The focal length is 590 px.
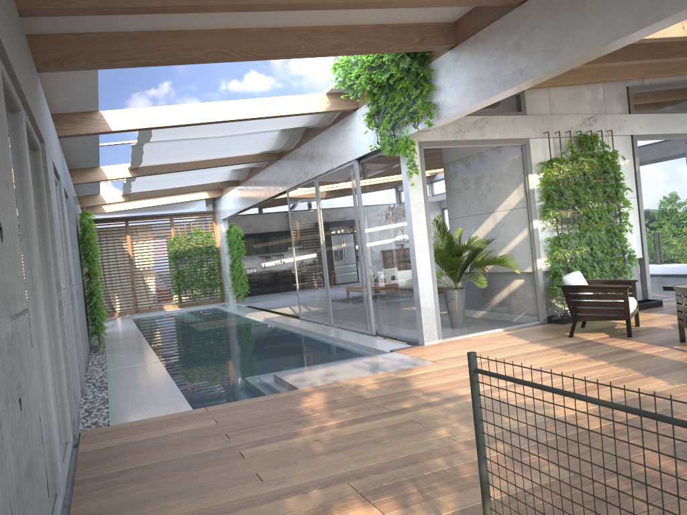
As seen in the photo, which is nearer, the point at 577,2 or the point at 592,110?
the point at 577,2

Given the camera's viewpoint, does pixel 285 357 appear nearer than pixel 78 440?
No

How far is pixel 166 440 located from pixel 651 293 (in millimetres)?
7830

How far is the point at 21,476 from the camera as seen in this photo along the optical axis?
2009 mm

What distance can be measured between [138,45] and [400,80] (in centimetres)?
330

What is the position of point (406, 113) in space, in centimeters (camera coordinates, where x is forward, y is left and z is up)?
(728, -78, 176)

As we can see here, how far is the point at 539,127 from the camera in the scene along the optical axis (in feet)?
27.9

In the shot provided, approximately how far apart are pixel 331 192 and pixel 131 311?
37.5 feet

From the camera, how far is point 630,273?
29.2 feet

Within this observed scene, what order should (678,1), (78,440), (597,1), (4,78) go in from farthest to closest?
(78,440), (597,1), (678,1), (4,78)

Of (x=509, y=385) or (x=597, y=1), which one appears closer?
(x=597, y=1)

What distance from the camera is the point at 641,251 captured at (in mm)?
9244

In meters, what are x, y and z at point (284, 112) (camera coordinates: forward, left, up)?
(8.43, 0.84, 2.05)

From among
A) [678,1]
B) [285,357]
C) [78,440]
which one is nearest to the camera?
[678,1]

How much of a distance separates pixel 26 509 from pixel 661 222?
31.9 ft

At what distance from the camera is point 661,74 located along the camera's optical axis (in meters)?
8.76

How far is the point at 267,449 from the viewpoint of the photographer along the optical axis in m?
4.19

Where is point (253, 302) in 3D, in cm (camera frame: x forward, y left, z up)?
(1883, 283, -141)

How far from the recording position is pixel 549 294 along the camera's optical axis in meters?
8.52

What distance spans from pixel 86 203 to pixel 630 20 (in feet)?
45.5

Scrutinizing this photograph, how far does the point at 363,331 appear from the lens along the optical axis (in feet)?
31.3

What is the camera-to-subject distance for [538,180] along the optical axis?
28.0 feet

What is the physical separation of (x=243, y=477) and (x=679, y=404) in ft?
10.2
